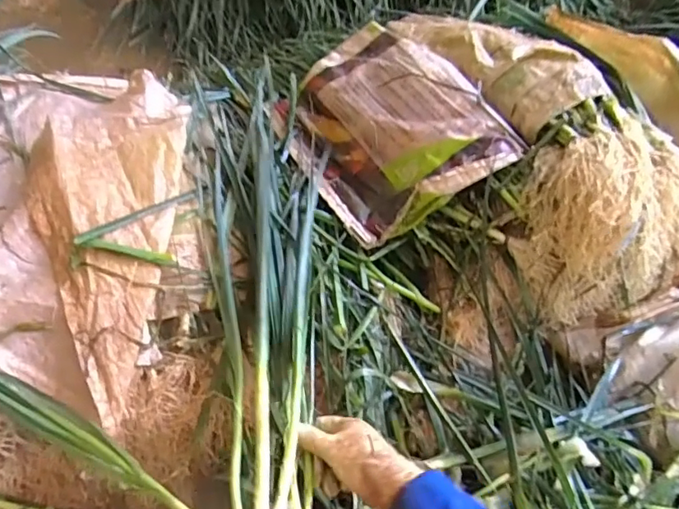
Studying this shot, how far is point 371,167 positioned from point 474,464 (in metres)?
0.443

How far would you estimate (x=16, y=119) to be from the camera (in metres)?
0.804

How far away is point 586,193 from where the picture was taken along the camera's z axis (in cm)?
64.8

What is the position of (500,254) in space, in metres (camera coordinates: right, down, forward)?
(0.226, 0.001, 0.738)

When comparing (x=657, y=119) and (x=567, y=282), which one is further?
(x=657, y=119)

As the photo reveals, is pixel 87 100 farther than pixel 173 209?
Yes

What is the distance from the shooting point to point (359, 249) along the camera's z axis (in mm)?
734

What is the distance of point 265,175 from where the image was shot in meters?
0.796

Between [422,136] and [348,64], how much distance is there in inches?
9.68

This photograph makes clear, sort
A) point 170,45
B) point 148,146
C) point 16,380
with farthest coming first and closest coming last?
1. point 170,45
2. point 148,146
3. point 16,380

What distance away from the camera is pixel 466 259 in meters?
0.766

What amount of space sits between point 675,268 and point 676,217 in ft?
0.409

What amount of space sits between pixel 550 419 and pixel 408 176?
1.240ft

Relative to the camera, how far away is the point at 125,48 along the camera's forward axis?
1392 mm

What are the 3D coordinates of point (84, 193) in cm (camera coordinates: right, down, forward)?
(-32.1, -7.7, 65.9)

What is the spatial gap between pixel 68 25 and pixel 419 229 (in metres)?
1.292

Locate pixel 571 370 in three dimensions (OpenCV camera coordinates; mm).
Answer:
(348, 175, 787)

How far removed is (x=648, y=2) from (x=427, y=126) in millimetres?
1073

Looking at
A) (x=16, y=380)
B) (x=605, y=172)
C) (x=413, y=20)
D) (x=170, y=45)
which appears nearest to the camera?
(x=16, y=380)

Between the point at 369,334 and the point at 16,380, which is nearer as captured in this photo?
the point at 16,380

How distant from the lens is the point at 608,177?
645 mm

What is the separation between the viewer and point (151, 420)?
1.916ft

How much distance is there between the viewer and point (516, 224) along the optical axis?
0.715m
